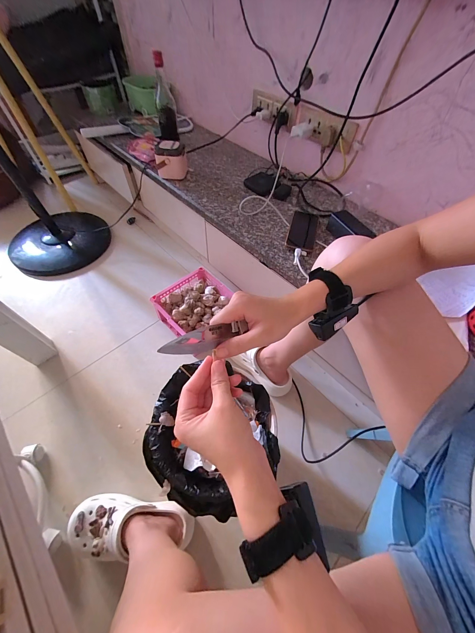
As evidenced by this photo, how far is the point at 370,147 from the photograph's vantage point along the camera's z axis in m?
0.696

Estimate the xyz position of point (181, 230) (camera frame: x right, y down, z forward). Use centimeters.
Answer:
(-22.1, -33.7, 93.8)

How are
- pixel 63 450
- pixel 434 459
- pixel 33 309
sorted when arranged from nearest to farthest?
pixel 434 459
pixel 63 450
pixel 33 309

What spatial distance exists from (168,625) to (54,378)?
0.757m

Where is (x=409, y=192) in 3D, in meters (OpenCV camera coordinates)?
(0.478, -0.344, 0.665)

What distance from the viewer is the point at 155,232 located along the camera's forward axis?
114.4cm

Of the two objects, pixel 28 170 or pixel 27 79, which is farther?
pixel 28 170

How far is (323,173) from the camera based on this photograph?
0.814m

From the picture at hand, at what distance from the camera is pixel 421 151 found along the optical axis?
612 mm

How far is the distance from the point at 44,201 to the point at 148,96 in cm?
80.2

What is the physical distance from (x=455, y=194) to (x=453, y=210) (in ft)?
1.612

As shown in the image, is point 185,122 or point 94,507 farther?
point 185,122

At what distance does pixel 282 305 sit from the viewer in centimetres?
29.2

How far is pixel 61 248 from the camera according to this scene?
1011mm

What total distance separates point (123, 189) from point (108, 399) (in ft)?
3.332

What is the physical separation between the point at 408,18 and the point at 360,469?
1.086m

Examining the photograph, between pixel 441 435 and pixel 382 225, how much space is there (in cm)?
62.3

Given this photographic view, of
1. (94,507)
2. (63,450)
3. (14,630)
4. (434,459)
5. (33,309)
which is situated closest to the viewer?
(14,630)

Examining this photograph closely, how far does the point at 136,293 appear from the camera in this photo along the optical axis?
947 mm

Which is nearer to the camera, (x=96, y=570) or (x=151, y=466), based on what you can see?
(x=151, y=466)

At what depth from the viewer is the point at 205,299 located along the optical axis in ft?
2.636

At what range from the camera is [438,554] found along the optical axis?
26.9 centimetres

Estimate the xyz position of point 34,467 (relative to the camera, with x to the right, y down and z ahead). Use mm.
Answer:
(-487, 363, 576)
